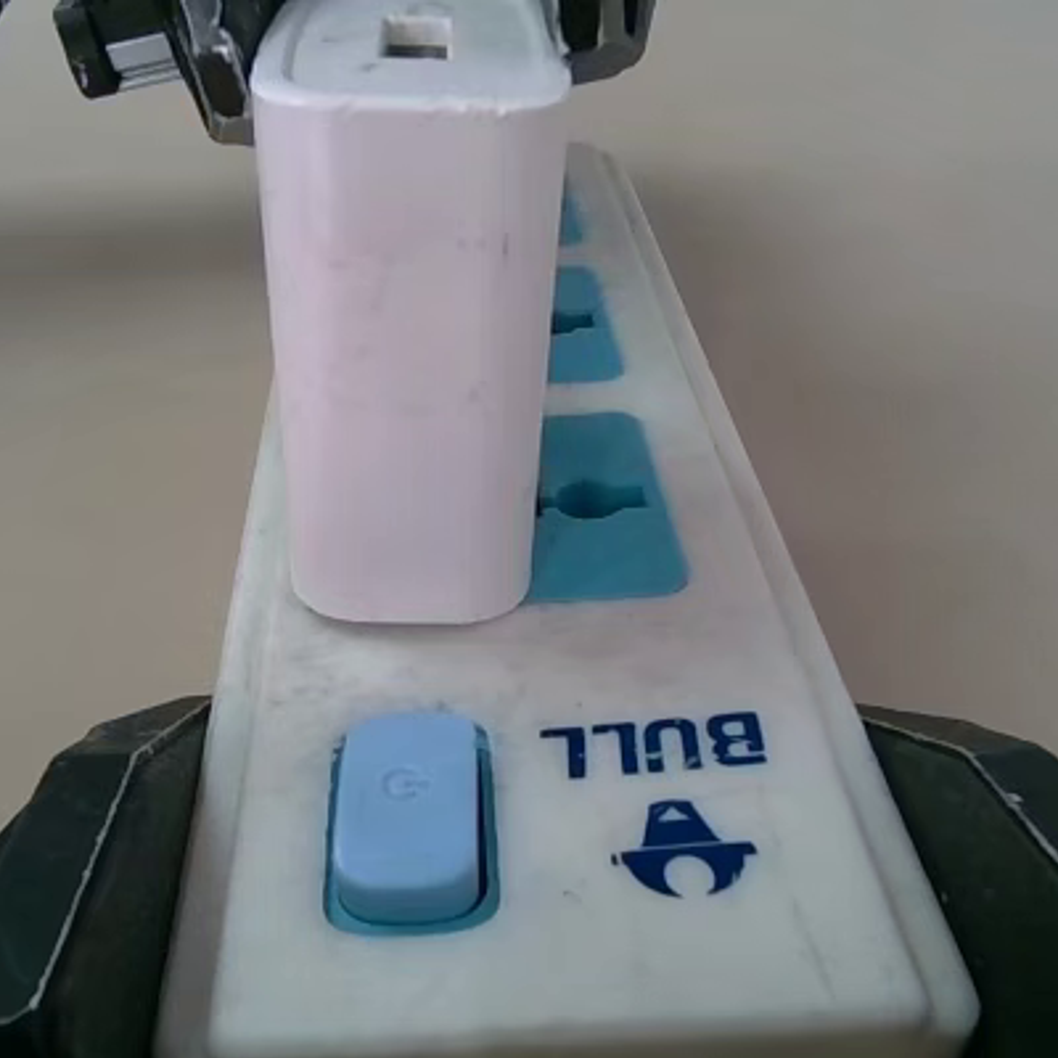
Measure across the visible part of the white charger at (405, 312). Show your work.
Actual span ≈ 2.2 cm
Edge pixels: (271, 312), (551, 312)
Span in pixels = 551 − 271 = 280 px
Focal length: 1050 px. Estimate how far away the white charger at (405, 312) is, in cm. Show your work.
Distance = focal length × actual span ÷ span in pixels = 1050 × 2.2 ÷ 280 = 8.2 cm
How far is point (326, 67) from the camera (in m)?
0.075
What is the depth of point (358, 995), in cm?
7.0
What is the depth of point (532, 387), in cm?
8.4
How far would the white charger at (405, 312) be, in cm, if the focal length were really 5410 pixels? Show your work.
Distance = focal length × actual span ÷ span in pixels = 5410 × 2.2 ÷ 280 = 42.5 cm
